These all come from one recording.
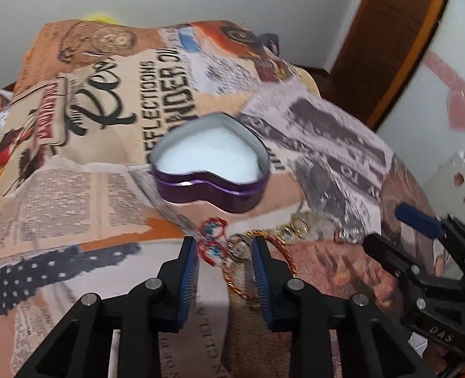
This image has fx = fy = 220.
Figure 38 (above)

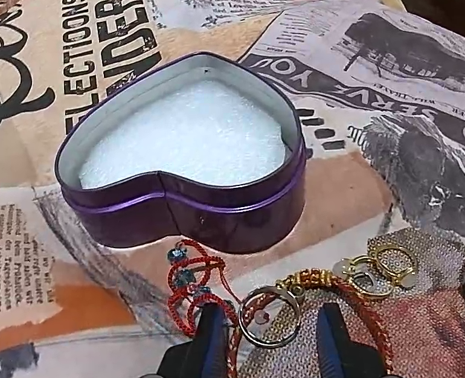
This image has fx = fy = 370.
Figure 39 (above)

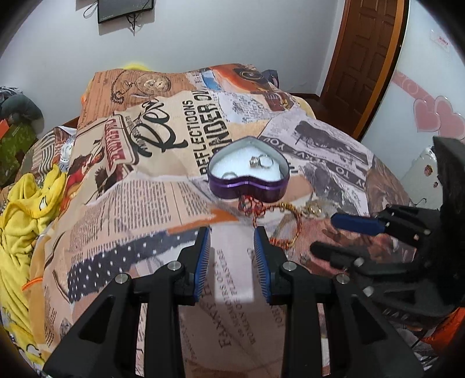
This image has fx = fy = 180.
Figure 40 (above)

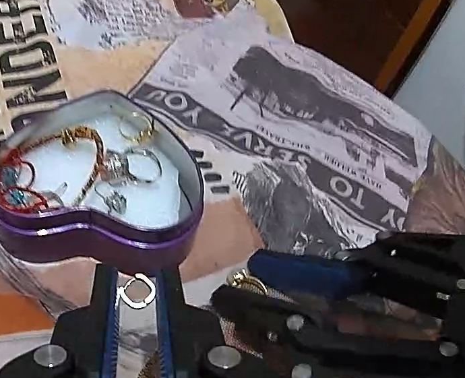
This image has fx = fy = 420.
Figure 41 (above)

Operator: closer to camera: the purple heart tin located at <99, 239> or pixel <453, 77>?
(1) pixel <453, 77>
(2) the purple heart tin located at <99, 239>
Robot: 2
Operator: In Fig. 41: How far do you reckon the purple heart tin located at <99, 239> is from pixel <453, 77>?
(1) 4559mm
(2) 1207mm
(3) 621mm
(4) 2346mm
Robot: 2
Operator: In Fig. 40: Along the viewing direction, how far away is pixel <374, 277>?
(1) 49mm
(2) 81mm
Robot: 2
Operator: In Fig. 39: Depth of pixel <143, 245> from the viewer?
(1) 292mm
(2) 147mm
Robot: 2
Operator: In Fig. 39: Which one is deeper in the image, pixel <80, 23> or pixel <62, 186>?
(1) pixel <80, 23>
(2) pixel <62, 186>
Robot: 1
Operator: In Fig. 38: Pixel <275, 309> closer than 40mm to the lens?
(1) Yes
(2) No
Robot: 2
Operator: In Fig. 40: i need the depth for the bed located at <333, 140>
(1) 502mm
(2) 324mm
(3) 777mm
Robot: 2
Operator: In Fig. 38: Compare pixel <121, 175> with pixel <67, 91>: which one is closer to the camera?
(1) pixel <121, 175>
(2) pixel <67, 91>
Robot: 1
